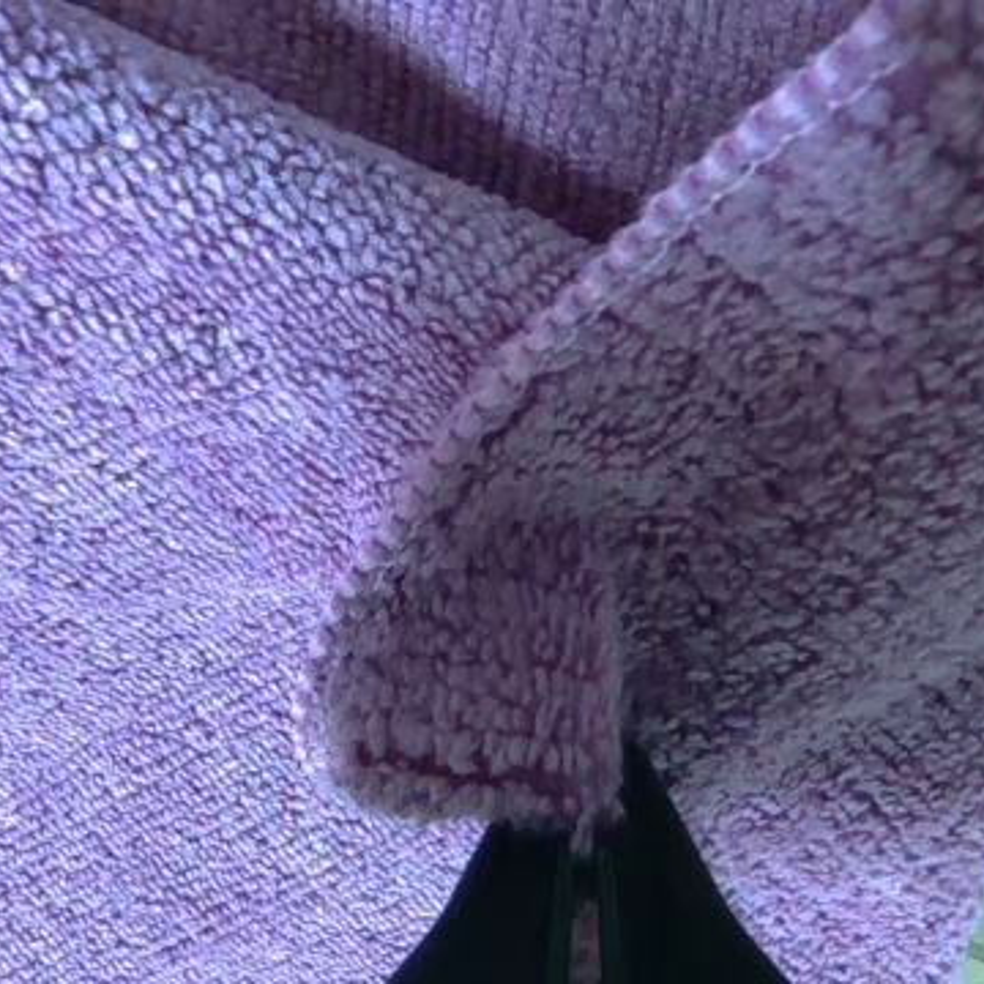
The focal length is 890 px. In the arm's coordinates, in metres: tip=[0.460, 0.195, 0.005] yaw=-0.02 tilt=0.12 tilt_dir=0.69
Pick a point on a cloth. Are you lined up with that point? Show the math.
Cloth: pixel (498, 657)
Going straight down, the gripper lands at: (560, 739)
Gap right in the picture ≈ -0.007 m
Gap up in the picture ≈ 0.021 m
Picture right, in the arm's axes = (cos(yaw), sin(yaw)) = (cos(-0.02), sin(-0.02)) = (1.000, -0.020)
Picture up, in the arm's axes = (-sin(yaw), cos(yaw)) = (0.020, 1.000)
Move = gap right × picture right + gap up × picture up = -0.007 × (1.000, -0.020) + 0.021 × (0.020, 1.000) = (-0.007, 0.021) m
Goal = tip + move = (0.460, 0.195) + (-0.007, 0.021) = (0.453, 0.216) m
Length of the move = √((-0.007)² + 0.021²) = 0.022 m
Lined up (within 0.02 m)? 0.022 ≥ 0.02, so no
